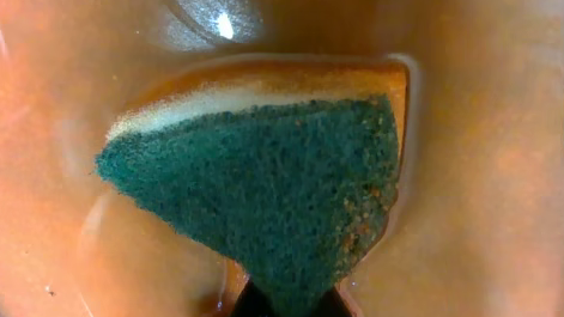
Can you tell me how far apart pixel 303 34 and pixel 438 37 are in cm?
2.8

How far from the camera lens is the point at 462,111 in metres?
0.085

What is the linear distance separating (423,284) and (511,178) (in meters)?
0.037

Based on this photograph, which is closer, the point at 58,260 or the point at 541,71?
the point at 541,71

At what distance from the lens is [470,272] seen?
10.5 centimetres

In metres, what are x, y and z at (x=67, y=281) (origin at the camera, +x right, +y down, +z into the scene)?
(-0.058, 0.033, 0.107)

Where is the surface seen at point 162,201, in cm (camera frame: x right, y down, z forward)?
(-2.3, 0.8, 7.6)

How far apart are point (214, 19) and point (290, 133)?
29 mm

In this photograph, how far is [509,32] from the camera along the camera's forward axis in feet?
0.251

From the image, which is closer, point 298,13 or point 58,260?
point 298,13

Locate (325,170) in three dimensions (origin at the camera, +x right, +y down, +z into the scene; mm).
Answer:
(8, 2, 70)

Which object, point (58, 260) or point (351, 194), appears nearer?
point (351, 194)

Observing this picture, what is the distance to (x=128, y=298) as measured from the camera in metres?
0.109

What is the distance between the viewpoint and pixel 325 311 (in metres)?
0.070

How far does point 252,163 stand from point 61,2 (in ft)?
0.164

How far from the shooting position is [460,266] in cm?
10.4

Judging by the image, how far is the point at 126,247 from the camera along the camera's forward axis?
10.1 cm

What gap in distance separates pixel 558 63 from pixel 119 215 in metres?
0.105

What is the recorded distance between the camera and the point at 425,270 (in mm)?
104

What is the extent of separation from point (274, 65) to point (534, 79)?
55 millimetres

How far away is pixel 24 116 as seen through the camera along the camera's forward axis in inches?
3.41
